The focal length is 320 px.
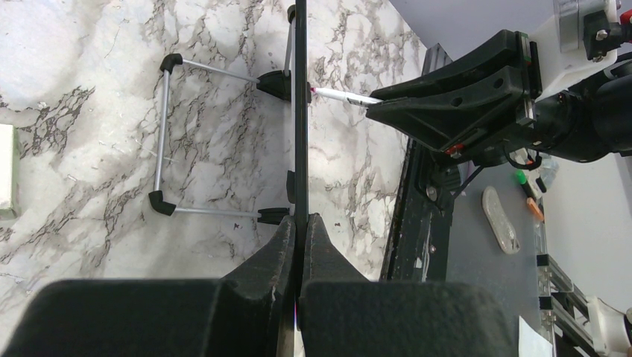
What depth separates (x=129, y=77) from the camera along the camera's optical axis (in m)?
0.288

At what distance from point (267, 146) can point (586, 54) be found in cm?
28.5

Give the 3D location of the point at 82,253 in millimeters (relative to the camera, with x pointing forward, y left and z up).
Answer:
(235, 174, -52)

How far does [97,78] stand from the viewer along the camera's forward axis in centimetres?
27.1

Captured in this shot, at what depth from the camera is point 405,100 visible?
0.923ft

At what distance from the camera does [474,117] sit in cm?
26.4

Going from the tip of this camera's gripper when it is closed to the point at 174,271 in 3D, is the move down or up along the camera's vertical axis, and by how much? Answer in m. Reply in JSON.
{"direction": "down", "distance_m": 0.057}

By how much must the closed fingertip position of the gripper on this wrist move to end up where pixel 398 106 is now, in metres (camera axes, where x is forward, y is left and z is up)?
(0.135, -0.077, 0.086)

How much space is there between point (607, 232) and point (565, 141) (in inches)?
36.26

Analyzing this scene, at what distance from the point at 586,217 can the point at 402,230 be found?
2.732 feet

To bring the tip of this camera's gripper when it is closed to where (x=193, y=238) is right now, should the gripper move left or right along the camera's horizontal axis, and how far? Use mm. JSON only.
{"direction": "left", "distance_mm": 106}

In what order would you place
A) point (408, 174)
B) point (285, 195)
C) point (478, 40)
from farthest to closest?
point (478, 40) > point (408, 174) > point (285, 195)

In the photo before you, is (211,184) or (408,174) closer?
(211,184)

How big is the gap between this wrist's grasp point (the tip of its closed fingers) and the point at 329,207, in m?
0.255

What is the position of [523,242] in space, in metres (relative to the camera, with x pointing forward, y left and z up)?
(0.780, -0.498, -0.148)

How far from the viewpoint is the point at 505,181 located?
2.636ft

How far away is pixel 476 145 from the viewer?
0.306 m

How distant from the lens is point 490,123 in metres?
0.273

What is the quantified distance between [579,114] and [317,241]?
26.9cm

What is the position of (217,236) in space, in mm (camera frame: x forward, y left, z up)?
(305, 96, -51)

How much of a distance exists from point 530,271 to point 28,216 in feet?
2.981

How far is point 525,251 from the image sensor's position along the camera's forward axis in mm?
775

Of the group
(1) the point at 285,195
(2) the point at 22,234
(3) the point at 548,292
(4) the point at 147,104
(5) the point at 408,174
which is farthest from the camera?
(3) the point at 548,292

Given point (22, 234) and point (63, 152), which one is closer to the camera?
point (22, 234)

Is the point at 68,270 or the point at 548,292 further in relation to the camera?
the point at 548,292

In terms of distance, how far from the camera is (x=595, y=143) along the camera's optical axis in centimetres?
25.9

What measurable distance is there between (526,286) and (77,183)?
847mm
